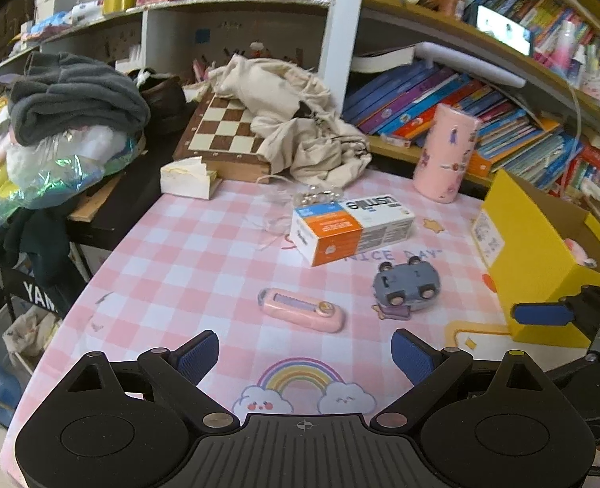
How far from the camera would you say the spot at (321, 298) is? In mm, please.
277 mm
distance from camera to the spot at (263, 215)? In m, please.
0.371 m
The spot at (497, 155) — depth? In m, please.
0.542 m
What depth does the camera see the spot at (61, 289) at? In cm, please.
29.9 cm
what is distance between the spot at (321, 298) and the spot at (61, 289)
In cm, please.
34.2 cm
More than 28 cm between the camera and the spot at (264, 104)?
yes
